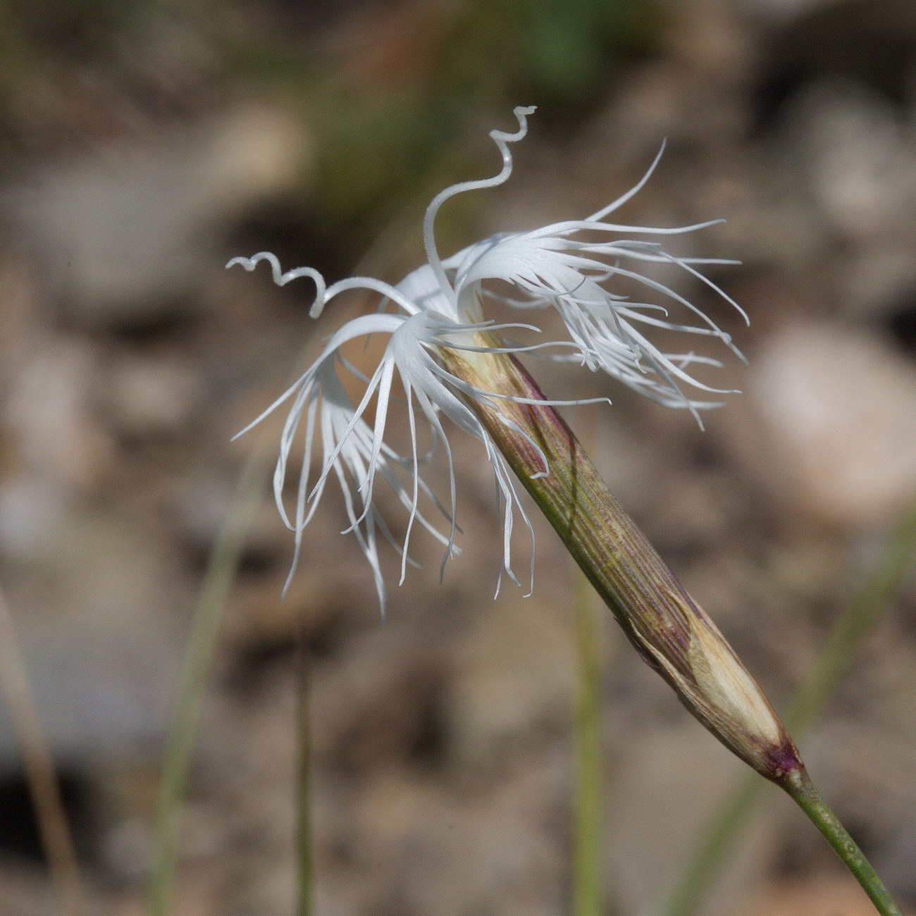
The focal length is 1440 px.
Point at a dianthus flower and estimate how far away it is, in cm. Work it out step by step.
Position in the image: (537, 438)
Endpoints: (273, 256), (900, 910)
Span in pixels = √((900 - 273)² + (910 - 256)²) = 906 px
Real span ≈ 4.3 cm
Distance = focal length · real span / span in pixels = 1440 · 4.3 / 906 = 6.8 cm
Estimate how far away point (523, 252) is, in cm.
7.0
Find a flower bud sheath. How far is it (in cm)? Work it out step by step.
Position in the image: (625, 568)
Endpoints: (463, 351), (782, 781)
Span in pixels = √((782 - 463)² + (781 - 351)²) = 535 px
Real span ≈ 2.5 cm
Distance = focal length · real span / span in pixels = 1440 · 2.5 / 535 = 6.7 cm
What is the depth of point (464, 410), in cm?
6.7
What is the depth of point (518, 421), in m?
0.07
